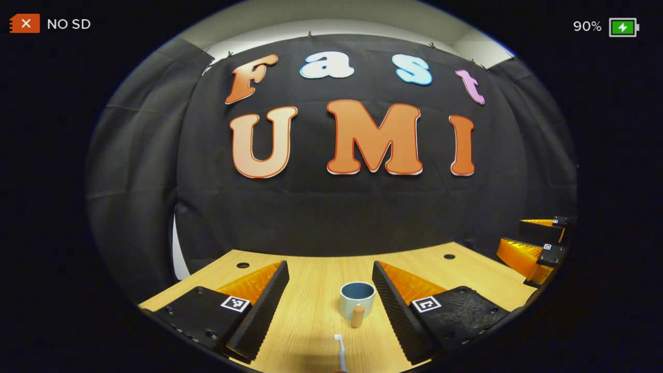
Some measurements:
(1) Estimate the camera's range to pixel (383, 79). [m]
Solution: 0.565m
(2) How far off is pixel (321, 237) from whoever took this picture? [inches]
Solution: 26.8in
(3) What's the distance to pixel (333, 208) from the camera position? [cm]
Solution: 66.1cm
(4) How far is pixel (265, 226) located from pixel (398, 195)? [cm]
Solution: 58.7cm
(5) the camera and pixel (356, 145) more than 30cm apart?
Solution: yes
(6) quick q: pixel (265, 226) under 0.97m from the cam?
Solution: yes
